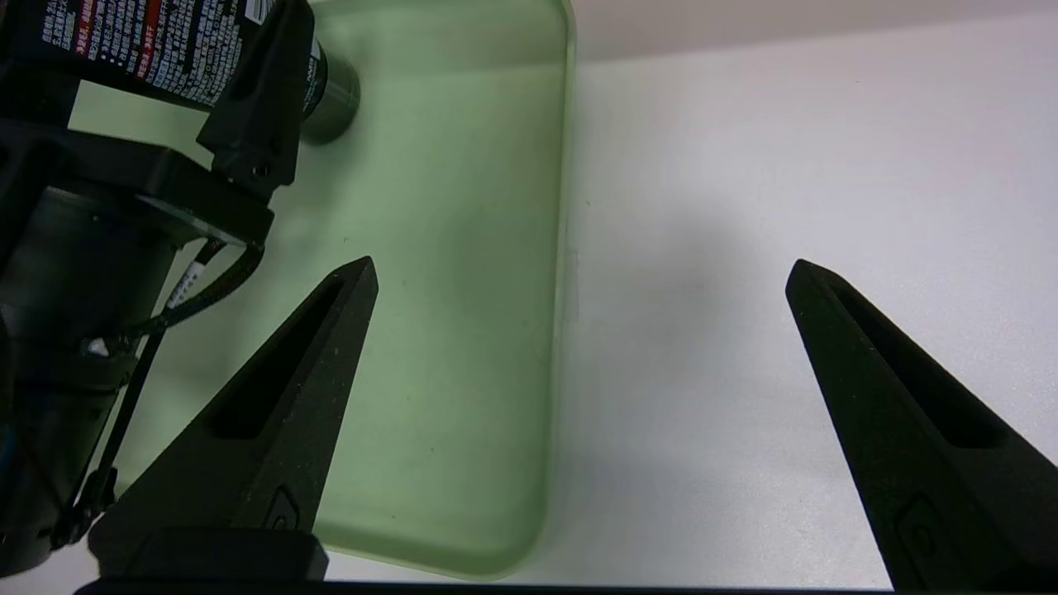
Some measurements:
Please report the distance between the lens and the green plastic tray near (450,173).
0.258 m

